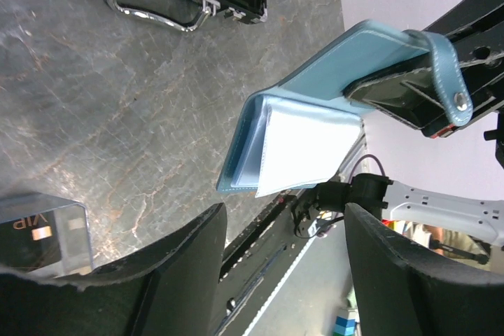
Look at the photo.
Tell me how far the end effector's fingertips are from the card holder near (295, 126).
1. 12 cm
2. 7 cm
3. 4 cm
=> 2.
